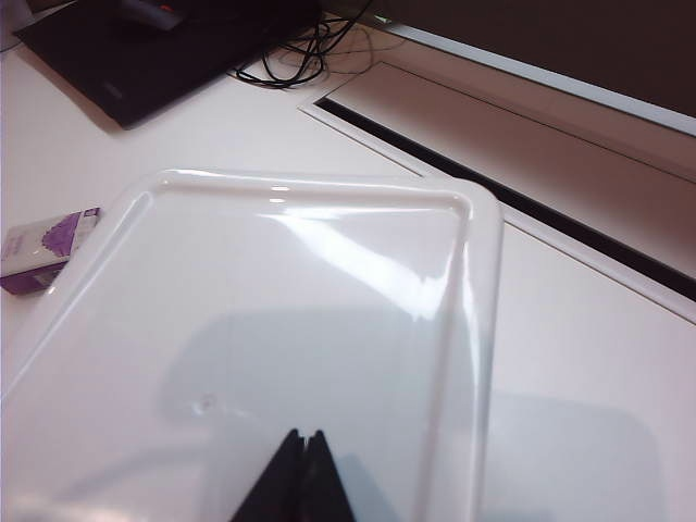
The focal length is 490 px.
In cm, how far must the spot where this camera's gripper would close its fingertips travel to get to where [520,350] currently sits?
21.9

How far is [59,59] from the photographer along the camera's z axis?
1.971 ft

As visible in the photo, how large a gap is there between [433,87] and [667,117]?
19.7cm

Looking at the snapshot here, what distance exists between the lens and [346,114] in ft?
1.540

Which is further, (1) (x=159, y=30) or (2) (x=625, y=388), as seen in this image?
(1) (x=159, y=30)

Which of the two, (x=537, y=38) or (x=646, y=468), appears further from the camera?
(x=537, y=38)

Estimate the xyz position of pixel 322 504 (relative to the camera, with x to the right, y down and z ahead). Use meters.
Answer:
(-0.005, 0.038, 0.077)

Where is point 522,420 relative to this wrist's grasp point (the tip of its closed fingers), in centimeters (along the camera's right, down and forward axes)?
(9.8, 4.8, 16.6)

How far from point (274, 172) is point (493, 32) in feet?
0.761

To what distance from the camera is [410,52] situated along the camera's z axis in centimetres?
52.1

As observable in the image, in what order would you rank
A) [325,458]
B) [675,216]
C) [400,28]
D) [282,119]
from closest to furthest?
[325,458] < [675,216] < [282,119] < [400,28]

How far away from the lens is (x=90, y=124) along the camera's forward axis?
534 mm

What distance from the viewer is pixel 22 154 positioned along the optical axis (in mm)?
517

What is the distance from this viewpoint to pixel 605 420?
0.835 ft

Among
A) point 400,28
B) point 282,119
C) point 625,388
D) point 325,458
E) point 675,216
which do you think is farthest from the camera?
point 400,28

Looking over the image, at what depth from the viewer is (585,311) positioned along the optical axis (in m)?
0.296

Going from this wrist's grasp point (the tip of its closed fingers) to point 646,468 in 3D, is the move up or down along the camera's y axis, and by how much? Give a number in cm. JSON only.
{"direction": "down", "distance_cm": 6.3}

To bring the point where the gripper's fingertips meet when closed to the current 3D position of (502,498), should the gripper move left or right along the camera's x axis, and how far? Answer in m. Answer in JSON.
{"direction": "right", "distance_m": 0.081}

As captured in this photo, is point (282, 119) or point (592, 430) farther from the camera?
point (282, 119)

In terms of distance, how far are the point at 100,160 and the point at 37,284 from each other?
0.161 meters

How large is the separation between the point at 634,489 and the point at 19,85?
76.0cm

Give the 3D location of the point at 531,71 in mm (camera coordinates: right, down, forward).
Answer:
(161, -171, 452)

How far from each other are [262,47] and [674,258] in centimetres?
46.9

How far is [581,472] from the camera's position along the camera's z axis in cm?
24.1

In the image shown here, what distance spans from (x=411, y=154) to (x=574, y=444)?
0.830 feet

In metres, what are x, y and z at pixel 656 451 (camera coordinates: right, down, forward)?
(0.147, 0.094, 0.241)

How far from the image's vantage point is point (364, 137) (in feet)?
1.449
